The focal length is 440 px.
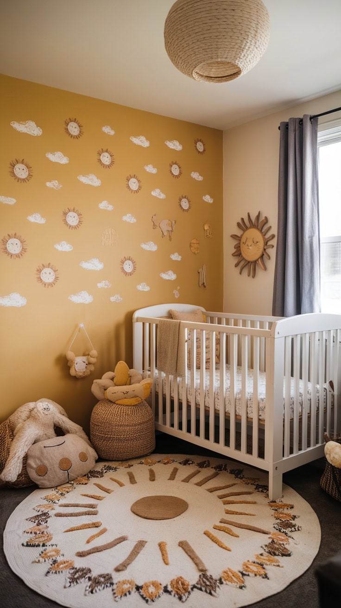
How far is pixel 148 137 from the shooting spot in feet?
11.0

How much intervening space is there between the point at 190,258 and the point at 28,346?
58.7 inches

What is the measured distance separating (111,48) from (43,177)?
89 cm

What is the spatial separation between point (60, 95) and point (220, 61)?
1578 millimetres

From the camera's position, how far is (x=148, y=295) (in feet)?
11.2

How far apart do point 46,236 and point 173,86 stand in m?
1.27

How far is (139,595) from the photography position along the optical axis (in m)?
1.54

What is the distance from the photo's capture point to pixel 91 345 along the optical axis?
3.12m

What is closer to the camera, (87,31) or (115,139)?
(87,31)

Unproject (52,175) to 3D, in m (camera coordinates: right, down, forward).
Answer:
(-0.77, -0.84, 2.90)

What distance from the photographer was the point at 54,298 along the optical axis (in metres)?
2.93

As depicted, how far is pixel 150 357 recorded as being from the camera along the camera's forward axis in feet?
10.4

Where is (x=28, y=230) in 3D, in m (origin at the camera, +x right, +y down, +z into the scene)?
(-0.90, -0.46, 2.81)

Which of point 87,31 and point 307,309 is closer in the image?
point 87,31

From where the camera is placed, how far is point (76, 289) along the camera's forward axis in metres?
3.03

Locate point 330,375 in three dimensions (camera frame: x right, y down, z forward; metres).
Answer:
(0.93, 0.42, 2.60)

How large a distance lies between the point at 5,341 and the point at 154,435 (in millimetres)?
1160

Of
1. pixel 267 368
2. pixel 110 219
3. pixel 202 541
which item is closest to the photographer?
pixel 202 541

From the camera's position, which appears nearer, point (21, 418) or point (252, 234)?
point (21, 418)

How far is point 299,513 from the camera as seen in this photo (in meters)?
2.09

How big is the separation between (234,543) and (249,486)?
0.56 m

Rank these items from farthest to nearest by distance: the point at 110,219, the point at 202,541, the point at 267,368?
the point at 110,219
the point at 267,368
the point at 202,541

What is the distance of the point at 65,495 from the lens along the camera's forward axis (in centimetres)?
230
